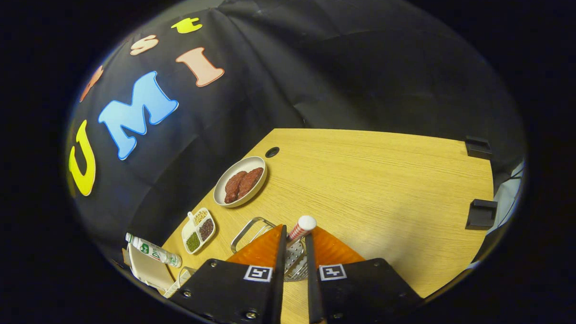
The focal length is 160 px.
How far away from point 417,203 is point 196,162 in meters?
0.756

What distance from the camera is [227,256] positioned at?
0.883 ft

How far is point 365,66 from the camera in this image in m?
0.477

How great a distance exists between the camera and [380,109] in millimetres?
593

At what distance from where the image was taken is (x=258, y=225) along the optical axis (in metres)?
0.311

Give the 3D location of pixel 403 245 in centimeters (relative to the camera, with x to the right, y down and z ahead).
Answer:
(17.0, 14.3, 15.1)

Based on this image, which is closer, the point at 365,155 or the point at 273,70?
the point at 365,155

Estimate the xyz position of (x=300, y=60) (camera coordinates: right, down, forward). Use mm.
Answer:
(53, -593, 632)

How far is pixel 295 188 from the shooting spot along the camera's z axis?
1.172 feet

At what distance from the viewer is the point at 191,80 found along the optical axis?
0.543 metres

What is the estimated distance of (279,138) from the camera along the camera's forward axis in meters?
0.606

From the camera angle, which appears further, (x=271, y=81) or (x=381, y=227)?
(x=271, y=81)

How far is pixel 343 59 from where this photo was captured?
1.686ft

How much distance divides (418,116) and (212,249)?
90.8cm

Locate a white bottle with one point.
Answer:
(153,250)

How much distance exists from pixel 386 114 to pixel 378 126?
0.091 meters

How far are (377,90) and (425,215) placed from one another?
0.614 metres

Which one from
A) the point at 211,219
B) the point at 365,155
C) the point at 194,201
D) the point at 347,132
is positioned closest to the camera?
the point at 365,155
